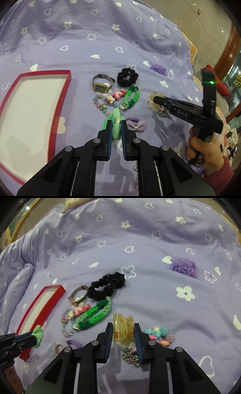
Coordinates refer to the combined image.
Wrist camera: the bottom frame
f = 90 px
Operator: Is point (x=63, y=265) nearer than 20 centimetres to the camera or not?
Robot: No
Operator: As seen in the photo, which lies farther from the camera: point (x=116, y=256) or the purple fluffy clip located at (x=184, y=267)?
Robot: point (x=116, y=256)
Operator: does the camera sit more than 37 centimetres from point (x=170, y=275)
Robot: No
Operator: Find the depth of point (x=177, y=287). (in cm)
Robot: 16.9
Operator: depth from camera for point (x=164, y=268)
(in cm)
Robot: 19.7
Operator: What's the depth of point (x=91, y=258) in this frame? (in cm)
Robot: 32.9
